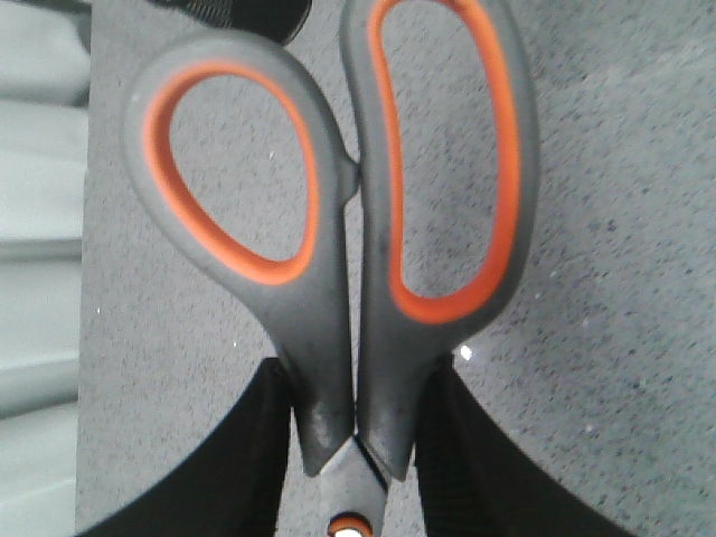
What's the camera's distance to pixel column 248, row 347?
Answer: Roughly 0.428 m.
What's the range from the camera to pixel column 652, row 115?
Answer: The depth is 0.301 m.
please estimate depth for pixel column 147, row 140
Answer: The depth is 0.090 m.
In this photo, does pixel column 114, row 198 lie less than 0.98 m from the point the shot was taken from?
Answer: Yes.
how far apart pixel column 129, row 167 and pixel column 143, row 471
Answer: That's roughly 0.458 m.
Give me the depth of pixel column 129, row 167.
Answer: The depth is 0.093 m.
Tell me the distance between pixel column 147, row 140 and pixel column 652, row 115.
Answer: I'd say 0.290 m.
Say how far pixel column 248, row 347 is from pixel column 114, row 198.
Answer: 0.208 m
